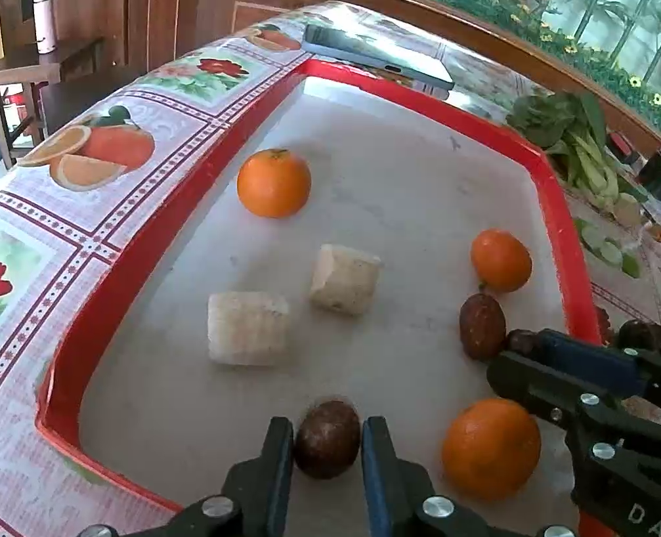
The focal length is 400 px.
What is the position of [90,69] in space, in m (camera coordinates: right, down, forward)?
(-0.782, -0.698, 1.057)

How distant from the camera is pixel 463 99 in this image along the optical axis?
0.39 metres

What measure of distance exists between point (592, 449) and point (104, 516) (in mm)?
148

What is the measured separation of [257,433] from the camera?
0.412 ft

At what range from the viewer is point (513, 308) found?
0.647 feet

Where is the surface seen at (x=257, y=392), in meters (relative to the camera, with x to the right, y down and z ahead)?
(-0.026, 0.043, 0.135)

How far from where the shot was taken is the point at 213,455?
0.382 feet

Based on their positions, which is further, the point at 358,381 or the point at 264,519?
the point at 358,381

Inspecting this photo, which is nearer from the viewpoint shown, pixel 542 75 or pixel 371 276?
pixel 371 276

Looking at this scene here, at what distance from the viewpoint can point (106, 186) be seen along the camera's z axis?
0.591ft

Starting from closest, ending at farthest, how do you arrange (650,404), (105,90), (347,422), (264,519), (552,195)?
(264,519) < (347,422) < (650,404) < (552,195) < (105,90)

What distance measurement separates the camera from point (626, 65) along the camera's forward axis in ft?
3.15

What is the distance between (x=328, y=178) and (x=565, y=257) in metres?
0.15

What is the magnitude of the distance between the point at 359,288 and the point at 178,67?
0.25m

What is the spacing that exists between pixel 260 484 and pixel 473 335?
11.6 centimetres

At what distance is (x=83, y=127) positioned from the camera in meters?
0.20

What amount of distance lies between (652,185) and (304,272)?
0.55 meters

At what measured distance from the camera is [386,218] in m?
0.22

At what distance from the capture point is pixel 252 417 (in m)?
0.13

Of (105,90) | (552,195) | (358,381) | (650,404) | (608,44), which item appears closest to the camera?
(358,381)

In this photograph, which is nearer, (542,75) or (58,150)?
(58,150)

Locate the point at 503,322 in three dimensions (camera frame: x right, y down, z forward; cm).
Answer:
(7.7, 2.2, 16.7)

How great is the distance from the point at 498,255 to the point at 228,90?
216mm
